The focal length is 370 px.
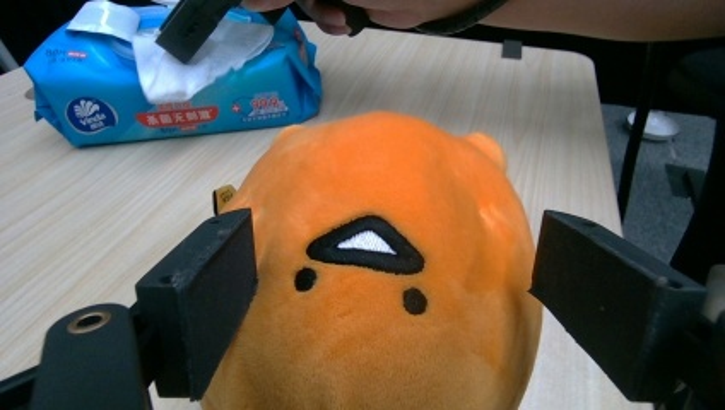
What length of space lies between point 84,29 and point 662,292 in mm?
362

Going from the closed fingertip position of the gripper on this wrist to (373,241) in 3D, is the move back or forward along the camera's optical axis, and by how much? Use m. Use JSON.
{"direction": "back", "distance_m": 0.026}

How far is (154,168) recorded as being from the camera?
278 mm

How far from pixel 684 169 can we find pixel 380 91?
4.898 ft

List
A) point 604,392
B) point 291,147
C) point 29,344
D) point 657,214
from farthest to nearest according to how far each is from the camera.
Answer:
point 657,214
point 29,344
point 604,392
point 291,147

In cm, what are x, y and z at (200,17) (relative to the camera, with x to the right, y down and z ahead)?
(-10.6, -12.3, 24.2)

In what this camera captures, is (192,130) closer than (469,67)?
Yes

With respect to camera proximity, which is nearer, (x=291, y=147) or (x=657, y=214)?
(x=291, y=147)

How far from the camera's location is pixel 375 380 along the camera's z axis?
0.08 m

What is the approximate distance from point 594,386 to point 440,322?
4.98 inches

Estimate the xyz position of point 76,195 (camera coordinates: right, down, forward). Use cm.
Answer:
(-20.1, -0.7, 25.8)

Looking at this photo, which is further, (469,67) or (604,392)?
(469,67)

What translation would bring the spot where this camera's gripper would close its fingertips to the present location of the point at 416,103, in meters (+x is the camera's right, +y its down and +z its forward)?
(0.039, -0.100, 0.224)

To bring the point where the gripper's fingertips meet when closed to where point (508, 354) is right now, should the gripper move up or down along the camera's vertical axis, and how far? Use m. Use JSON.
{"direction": "down", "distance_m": 0.028}

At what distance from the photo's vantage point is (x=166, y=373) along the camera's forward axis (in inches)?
2.42

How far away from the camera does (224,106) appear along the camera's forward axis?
0.29 m

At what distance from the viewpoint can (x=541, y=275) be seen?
0.302ft

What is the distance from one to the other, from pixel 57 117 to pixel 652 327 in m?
0.36

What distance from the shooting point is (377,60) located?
0.40m

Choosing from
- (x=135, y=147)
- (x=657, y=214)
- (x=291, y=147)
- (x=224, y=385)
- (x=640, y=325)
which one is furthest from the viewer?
(x=657, y=214)

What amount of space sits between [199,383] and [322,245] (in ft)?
0.12

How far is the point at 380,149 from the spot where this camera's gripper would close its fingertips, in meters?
0.03

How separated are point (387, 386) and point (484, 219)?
49mm

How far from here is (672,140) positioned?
4.736 feet

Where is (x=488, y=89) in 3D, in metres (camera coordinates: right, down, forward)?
(0.120, -0.111, 0.355)

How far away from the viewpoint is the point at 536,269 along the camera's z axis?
0.09 m

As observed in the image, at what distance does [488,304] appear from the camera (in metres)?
0.09
